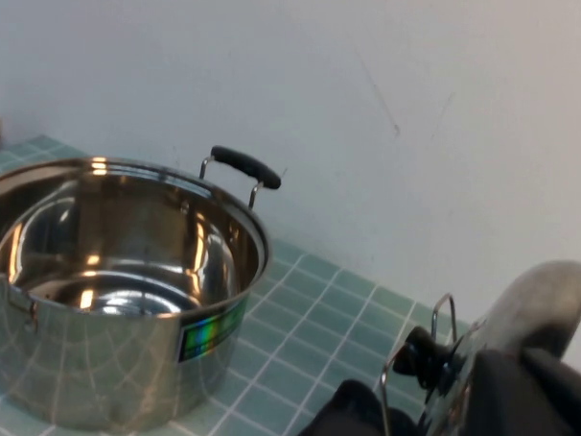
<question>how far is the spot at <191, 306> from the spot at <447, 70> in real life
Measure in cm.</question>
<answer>36.2 centimeters</answer>
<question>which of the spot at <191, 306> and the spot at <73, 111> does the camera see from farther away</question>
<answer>the spot at <73, 111></answer>
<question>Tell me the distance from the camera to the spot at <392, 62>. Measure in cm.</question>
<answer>64.5 centimeters</answer>
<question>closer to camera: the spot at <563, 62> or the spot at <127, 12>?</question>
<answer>the spot at <563, 62></answer>
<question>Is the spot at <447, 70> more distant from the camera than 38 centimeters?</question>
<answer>yes</answer>
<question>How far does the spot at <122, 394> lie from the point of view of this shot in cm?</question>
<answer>40.4 centimeters</answer>
